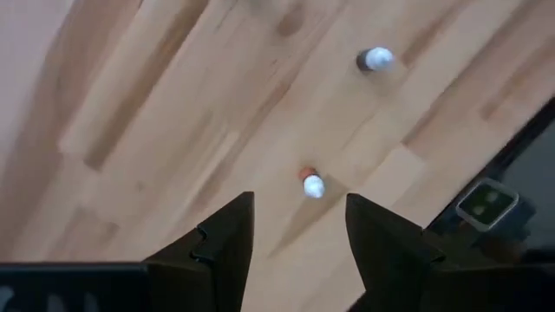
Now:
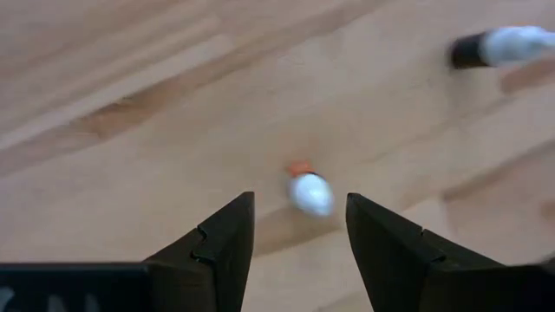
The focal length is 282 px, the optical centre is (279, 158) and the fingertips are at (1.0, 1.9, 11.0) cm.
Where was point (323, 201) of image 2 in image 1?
[318, 190]
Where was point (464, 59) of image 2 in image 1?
[365, 67]
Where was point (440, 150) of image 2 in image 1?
[385, 118]
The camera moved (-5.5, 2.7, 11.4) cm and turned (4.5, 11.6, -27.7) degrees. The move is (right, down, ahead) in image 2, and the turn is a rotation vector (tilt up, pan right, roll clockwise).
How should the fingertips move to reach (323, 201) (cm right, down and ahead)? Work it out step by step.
Same point in image 1: (318, 190)
Lens distortion: small
Corrected for the turn = (318, 190) rotated by (-4.5, -11.6, 27.7) degrees = (238, 213)
Shift in x = 238 - 323 = -85 px
Pixels from centre = 238 - 279 = -41 px
Depth = (focal length · move right - pixels from centre · move ahead) / shift = (282 · (-5.5) - (-41) · 11.4) / (-85) = (-1551 - (-467.4)) / (-85) = -1083.6 / (-85) = 12.7 cm
Right of the camera = (x - centre x) · depth / focal length = (323 - 279) · 12.7 / 282 = 2.0 cm
Down from the camera = (y - centre y) · depth / focal length = (201 - 158) · 12.7 / 282 = 1.9 cm
Offset = (right, down, depth) - fingertips = (2.0, 1.9, 12.7) - (1.0, 1.9, 11.0) = (1.0, 0.0, 1.7) cm
Between the fingers? no
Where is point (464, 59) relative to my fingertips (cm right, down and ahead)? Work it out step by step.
Same point in image 1: (365, 67)
Lens distortion: small
Corrected for the turn = (365, 67) rotated by (-4.5, -11.6, 27.7) degrees = (331, 128)
Shift in x = 331 - 464 = -133 px
Pixels from centre = 331 - 279 = 52 px
Depth = (focal length · move right - pixels from centre · move ahead) / shift = (282 · (-5.5) - 52 · 11.4) / (-133) = (-1551 - 592.8) / (-133) = -2143.8 / (-133) = 16.1 cm
Right of the camera = (x - centre x) · depth / focal length = (464 - 279) · 16.1 / 282 = 10.6 cm
Down from the camera = (y - centre y) · depth / focal length = (59 - 158) · 16.1 / 282 = -5.7 cm
Offset = (right, down, depth) - fingertips = (10.6, -5.7, 16.1) - (1.0, 1.9, 11.0) = (9.6, -7.6, 5.1) cm
Between the fingers? no
